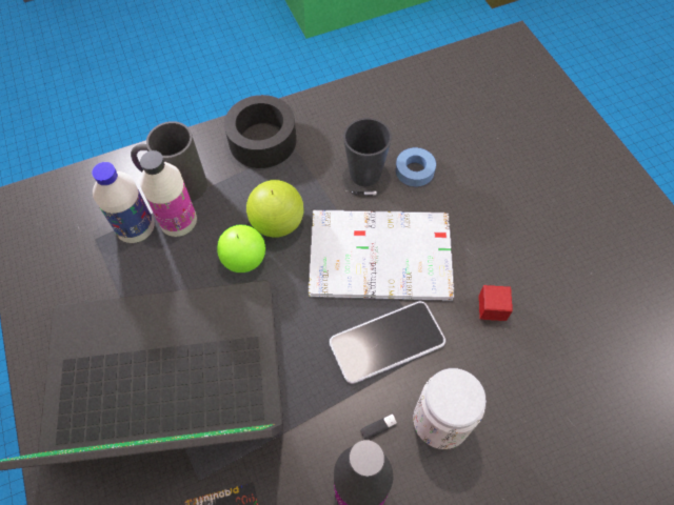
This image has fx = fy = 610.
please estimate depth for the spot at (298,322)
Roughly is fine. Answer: Somewhere near 840 millimetres.
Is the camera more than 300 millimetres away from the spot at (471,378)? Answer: yes
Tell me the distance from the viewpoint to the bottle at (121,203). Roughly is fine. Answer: I'd say 818 millimetres.
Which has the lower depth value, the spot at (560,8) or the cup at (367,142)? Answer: The cup at (367,142) is the nearer one.
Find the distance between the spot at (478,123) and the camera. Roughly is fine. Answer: 1009 millimetres or so.
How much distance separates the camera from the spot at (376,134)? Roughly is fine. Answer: 916 millimetres, roughly.
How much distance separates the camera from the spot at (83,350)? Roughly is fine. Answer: I'd estimate 808 millimetres.
